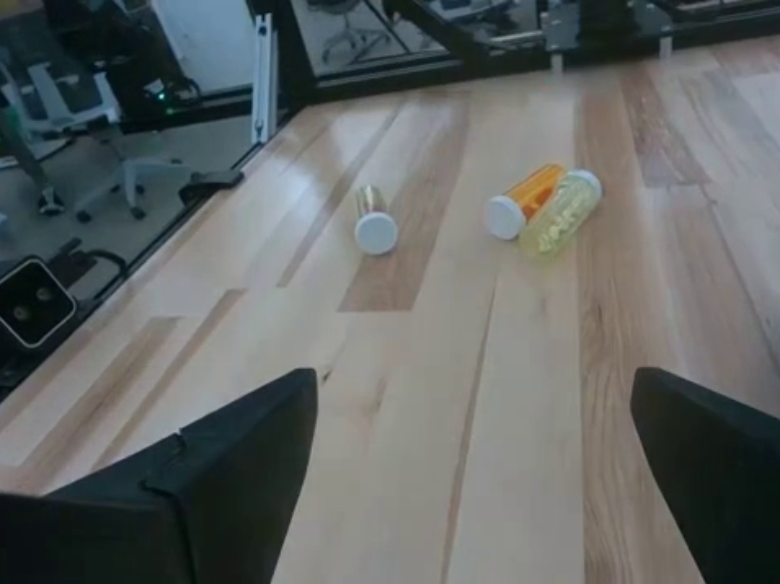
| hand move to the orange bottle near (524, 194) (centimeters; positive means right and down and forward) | [5, 0, 23] |
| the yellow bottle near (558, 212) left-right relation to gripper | right |
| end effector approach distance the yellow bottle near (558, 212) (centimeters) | 21 |
